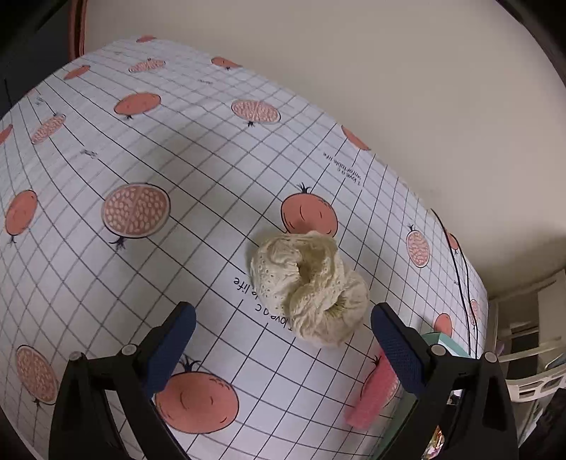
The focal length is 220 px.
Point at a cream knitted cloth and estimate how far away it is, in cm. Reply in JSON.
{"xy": [301, 278], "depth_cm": 17.6}
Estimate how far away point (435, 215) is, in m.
0.36
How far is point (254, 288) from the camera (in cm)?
18.3
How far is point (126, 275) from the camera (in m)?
0.15
